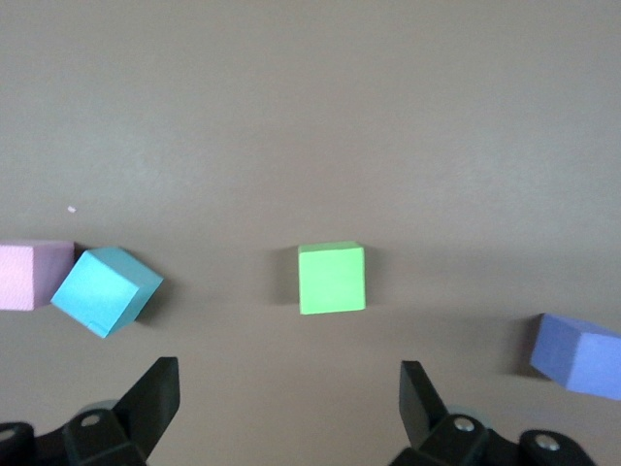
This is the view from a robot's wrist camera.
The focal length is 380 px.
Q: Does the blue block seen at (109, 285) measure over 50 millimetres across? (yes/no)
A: Yes.
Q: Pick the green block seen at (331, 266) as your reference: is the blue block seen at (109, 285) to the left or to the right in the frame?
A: Left.
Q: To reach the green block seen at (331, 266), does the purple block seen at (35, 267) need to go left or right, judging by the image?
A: Right.
